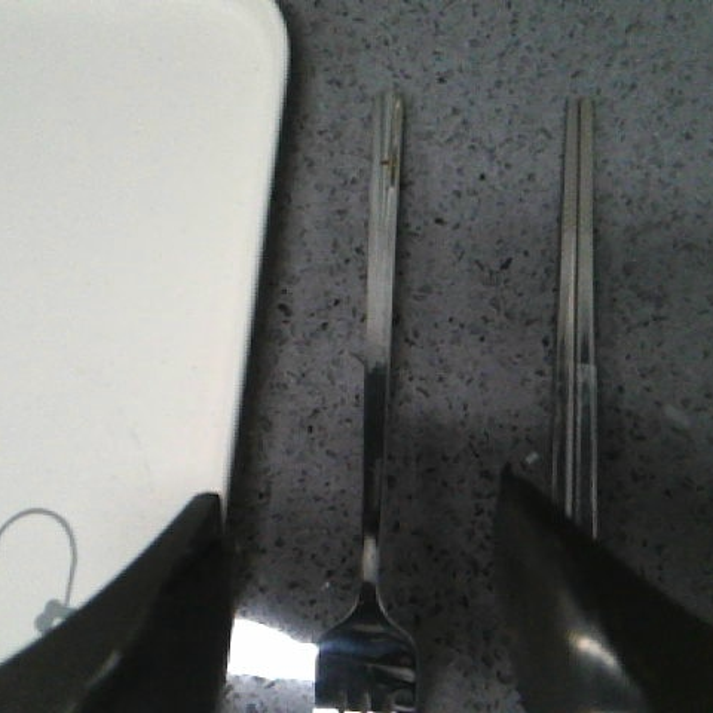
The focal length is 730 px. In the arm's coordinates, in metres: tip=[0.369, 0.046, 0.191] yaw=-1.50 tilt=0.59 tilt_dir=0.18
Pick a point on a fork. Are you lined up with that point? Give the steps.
Fork: at (367, 661)
Spot straight below the gripper: (385, 529)
Offset right in the image ≈ -0.004 m
Offset up in the image ≈ -0.029 m
Image right, in the arm's axes = (cos(yaw), sin(yaw)) = (cos(-1.50), sin(-1.50)) = (0.071, -0.997)
Image up, in the arm's axes = (-sin(yaw), cos(yaw)) = (0.997, 0.071)
Move = offset right × image right + offset up × image up = -0.004 × (0.071, -0.997) + (-0.029) × (0.997, 0.071) = (-0.029, 0.002) m
Goal = tip + move = (0.369, 0.046) + (-0.029, 0.002) = (0.340, 0.048) m
Length of the move = √((-0.029)² + 0.002²) = 0.029 m
Lined up (within 0.02 m)? 0.029 ≥ 0.02, so no
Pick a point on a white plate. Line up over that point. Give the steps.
White plate: at (76, 149)
Spot straight below the gripper: (385, 529)
Offset right in the image ≈ -0.086 m
Offset up in the image ≈ 0.107 m
Image right, in the arm's axes = (cos(yaw), sin(yaw)) = (cos(-1.50), sin(-1.50)) = (0.071, -0.997)
Image up, in the arm's axes = (-sin(yaw), cos(yaw)) = (0.997, 0.071)
Move = offset right × image right + offset up × image up = -0.086 × (0.071, -0.997) + 0.107 × (0.997, 0.071) = (0.101, 0.093) m
Goal = tip + move = (0.369, 0.046) + (0.101, 0.093) = (0.470, 0.139) m
Length of the move = √(0.101² + 0.093²) = 0.137 m
Lined up before moving (within 0.02 m)? 0.137 ≥ 0.02, so no
